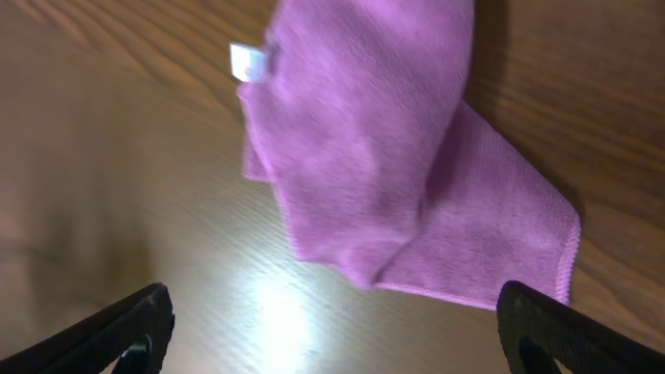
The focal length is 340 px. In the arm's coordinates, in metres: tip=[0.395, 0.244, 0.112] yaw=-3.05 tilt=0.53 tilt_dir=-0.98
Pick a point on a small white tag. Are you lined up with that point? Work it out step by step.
Small white tag: at (247, 57)
Spot straight below the gripper: (382, 248)
Error right in the picture: about -0.096 m
Error up in the picture: about 0.131 m
Picture right, in the arm's axes = (cos(yaw), sin(yaw)) = (cos(-3.05), sin(-3.05)) = (-0.996, -0.091)
Picture up, in the arm's axes = (-sin(yaw), cos(yaw)) = (0.091, -0.996)
Move = error right * picture right + error up * picture up = -0.096 * (-0.996, -0.091) + 0.131 * (0.091, -0.996) = (0.108, -0.122) m
Target = tip + move = (0.395, 0.244) + (0.108, -0.122) = (0.503, 0.122) m
Length of the move = sqrt(0.108^2 + (-0.122)^2) = 0.163 m
Lined up (within 0.02 m)? 0.163 >= 0.02, so no
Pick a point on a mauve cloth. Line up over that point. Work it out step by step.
Mauve cloth: at (419, 207)
Spot straight below the gripper: (382, 248)
Error right in the picture: about 0.021 m
Error up in the picture: about 0.026 m
Picture right, in the arm's axes = (cos(yaw), sin(yaw)) = (cos(-3.05), sin(-3.05)) = (-0.996, -0.091)
Picture up, in the arm's axes = (-sin(yaw), cos(yaw)) = (0.091, -0.996)
Move = error right * picture right + error up * picture up = 0.021 * (-0.996, -0.091) + 0.026 * (0.091, -0.996) = (-0.019, -0.028) m
Target = tip + move = (0.395, 0.244) + (-0.019, -0.028) = (0.376, 0.216) m
Length of the move = sqrt((-0.019)^2 + (-0.028)^2) = 0.034 m
Lined up before the move (within 0.02 m)? 0.034 >= 0.02, so no
